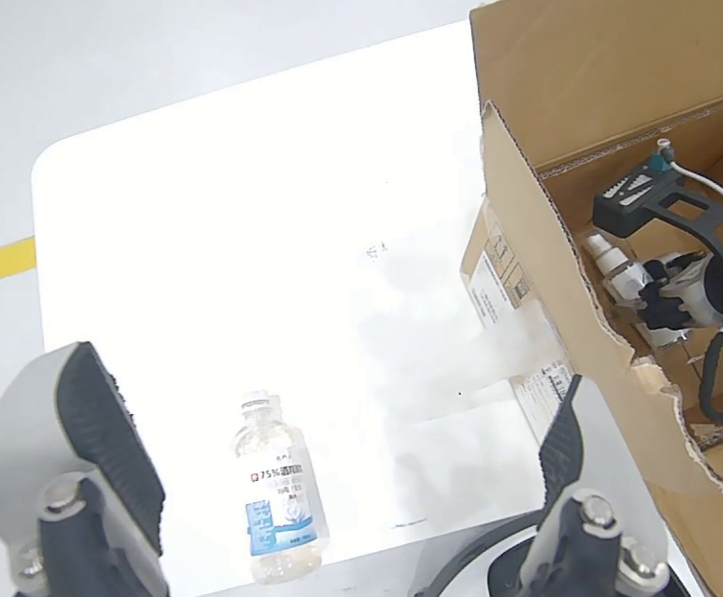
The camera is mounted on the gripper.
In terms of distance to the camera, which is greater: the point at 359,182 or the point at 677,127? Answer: Farther: the point at 359,182
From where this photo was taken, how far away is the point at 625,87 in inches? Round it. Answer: Roughly 14 in from the viewpoint.
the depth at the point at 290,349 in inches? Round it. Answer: The depth is 20 in.
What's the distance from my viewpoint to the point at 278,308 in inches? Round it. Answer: Roughly 20 in from the viewpoint.
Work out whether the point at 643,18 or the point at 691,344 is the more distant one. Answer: The point at 691,344 lies farther out.
